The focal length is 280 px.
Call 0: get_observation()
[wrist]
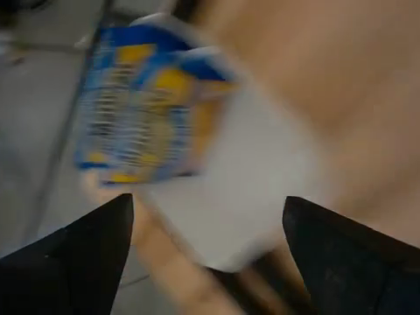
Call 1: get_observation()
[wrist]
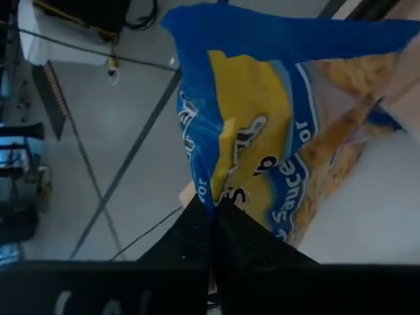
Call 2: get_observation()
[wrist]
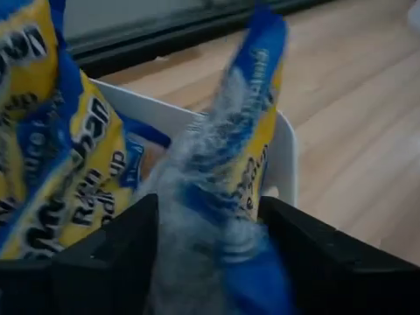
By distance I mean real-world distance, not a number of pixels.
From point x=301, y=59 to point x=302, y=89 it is 5.1 centimeters.
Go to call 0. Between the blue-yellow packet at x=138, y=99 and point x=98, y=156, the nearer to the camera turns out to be the blue-yellow packet at x=138, y=99.
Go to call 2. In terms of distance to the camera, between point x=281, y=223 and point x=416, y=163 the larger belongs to point x=416, y=163.
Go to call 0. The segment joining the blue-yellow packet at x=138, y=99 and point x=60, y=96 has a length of 190.6 centimeters.
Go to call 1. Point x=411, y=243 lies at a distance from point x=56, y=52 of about 236.8 centimeters.
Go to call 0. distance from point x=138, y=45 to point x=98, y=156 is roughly 10.3 centimeters
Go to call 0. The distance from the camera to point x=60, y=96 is 182.4 centimeters.
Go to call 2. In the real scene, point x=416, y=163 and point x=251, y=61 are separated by 26.5 centimeters, point to point.
